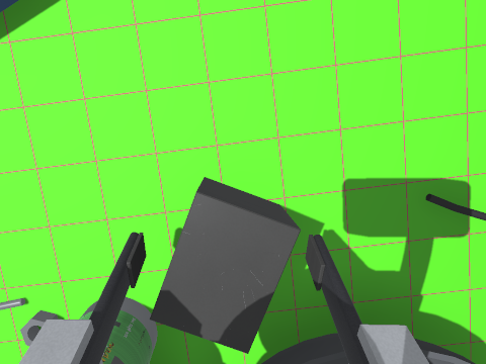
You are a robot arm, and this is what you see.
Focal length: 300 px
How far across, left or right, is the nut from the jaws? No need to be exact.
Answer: The horizontal offset in the image from the tool tip to the nut is 13 centimeters left.
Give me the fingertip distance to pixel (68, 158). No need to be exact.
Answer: Right now, pixel (68, 158) is 11 centimeters from the gripper tips.
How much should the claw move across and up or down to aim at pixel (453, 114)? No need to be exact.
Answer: Depth aside, aligning with pixel (453, 114) needs a move of 14 centimeters right and 6 centimeters up.
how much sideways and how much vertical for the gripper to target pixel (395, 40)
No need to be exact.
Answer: You point straight at pixel (395, 40) after moving 10 centimeters right and 10 centimeters up.
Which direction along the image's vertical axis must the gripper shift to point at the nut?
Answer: To be aimed dead at the nut, I should move in my camera view down.
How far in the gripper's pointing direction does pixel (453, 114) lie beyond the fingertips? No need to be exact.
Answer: The forward offset of pixel (453, 114) from the gripper's fingertips along the approach axis is 6 centimeters.
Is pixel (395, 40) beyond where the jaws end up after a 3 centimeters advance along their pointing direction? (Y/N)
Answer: Y
